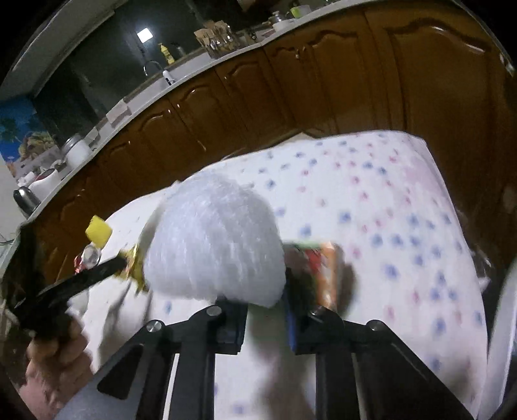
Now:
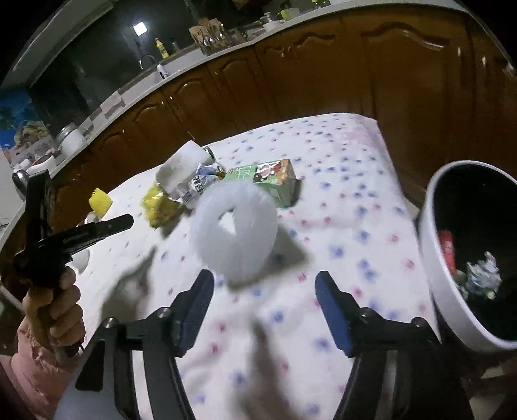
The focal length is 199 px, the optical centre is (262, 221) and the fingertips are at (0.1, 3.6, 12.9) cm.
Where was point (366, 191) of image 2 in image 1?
[447, 288]
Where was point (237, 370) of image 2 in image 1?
out of view
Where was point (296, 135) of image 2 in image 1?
[335, 167]
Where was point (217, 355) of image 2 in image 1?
out of view
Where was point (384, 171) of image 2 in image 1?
[462, 245]
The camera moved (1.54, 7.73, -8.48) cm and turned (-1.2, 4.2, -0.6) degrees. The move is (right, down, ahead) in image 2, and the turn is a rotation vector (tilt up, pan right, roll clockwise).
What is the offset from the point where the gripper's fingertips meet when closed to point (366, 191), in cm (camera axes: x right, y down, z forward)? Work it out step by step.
In image 1: (447, 288)
Lens distortion: too large to triangulate
Estimated depth ≈ 18.4 cm
Right of the camera ≈ 10.8 cm
Down from the camera ≈ -3.1 cm
From the fingertips = (right, down, depth) − fingertips = (10.8, -3.1, 18.4) − (0.1, 3.6, 12.9) = (10.7, -6.7, 5.5) cm
Between the fingers? no
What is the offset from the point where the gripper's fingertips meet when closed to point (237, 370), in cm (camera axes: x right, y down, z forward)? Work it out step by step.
In image 1: out of view, so can't triangulate
Estimated depth ≈ 12.1 cm
Right of the camera ≈ -2.0 cm
Down from the camera ≈ 11.5 cm
From the fingertips = (right, down, depth) − fingertips = (-2.0, 11.5, 12.1) − (0.1, 3.6, 12.9) = (-2.1, 7.9, -0.8) cm
Between the fingers? no
